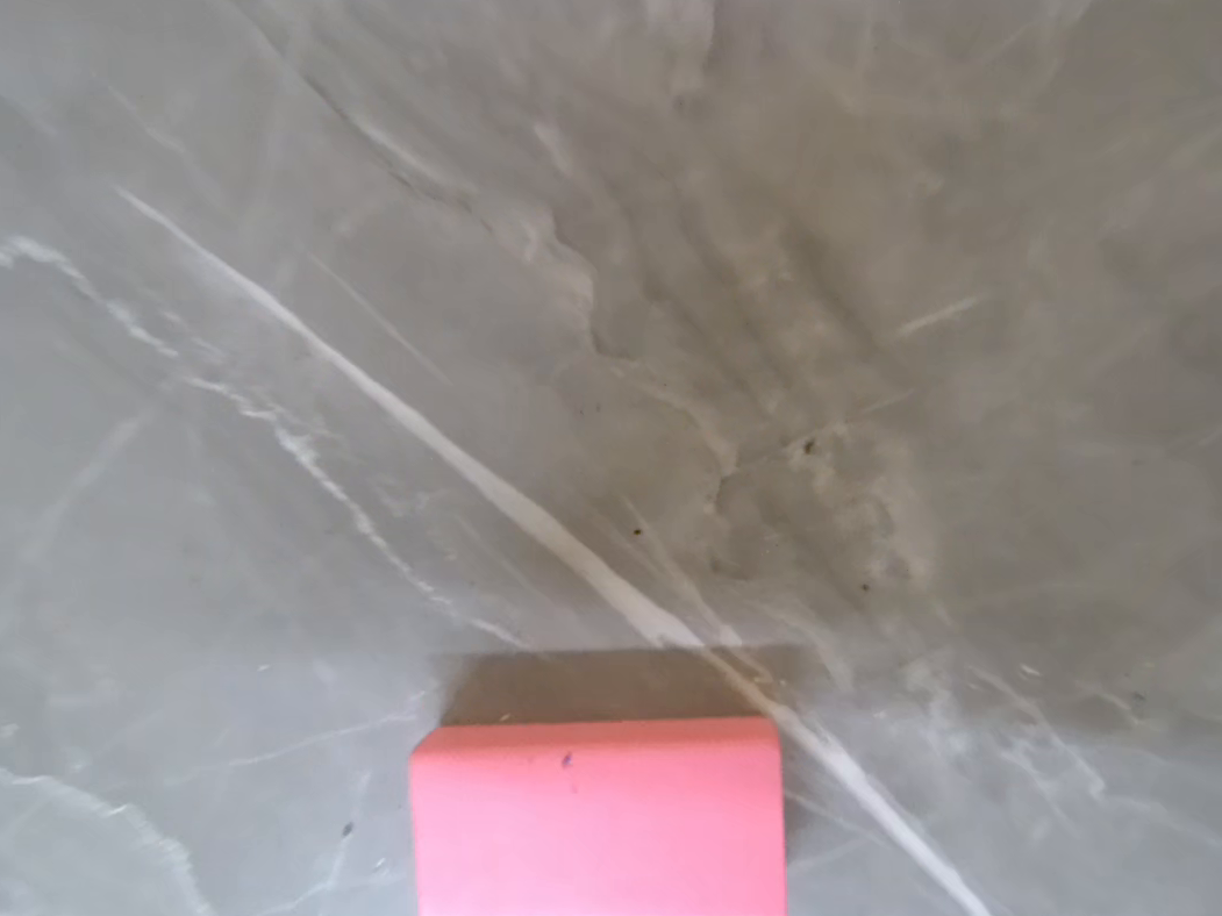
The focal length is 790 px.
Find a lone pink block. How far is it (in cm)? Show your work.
Location: (598, 827)
Edges: (414, 833), (783, 821)
Size in the image = √((783 - 414)² + (833 - 821)²) = 369 px
True size ≈ 5.9 cm
Depth = focal length × true size / size in the image = 790 × 5.9 / 369 = 12.6 cm
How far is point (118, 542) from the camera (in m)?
0.144
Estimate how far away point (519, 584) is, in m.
0.140
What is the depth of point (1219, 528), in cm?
13.0
